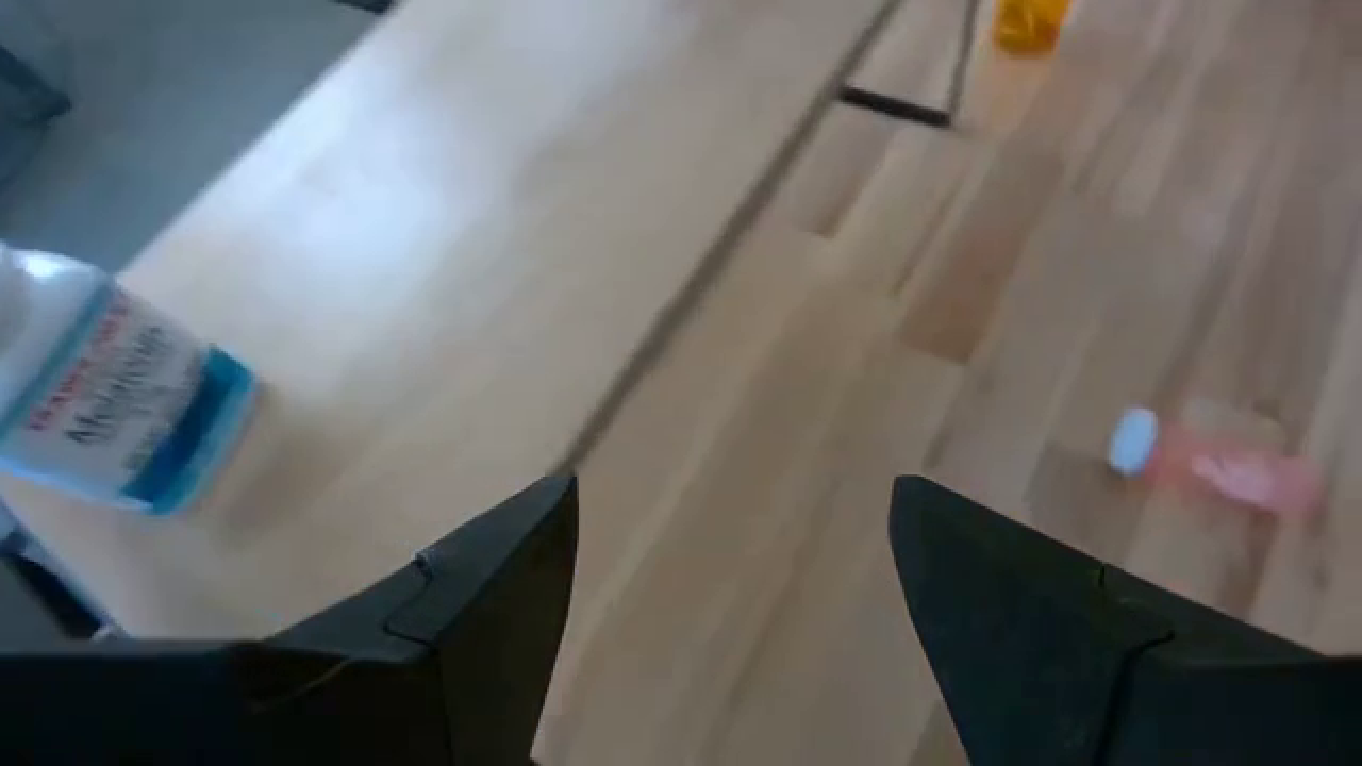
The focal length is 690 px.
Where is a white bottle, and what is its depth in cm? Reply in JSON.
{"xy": [124, 396], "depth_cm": 16.6}
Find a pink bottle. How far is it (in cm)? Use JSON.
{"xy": [1184, 458], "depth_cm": 29.2}
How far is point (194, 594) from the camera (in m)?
0.184
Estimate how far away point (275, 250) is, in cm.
24.0
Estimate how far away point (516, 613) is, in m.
0.076
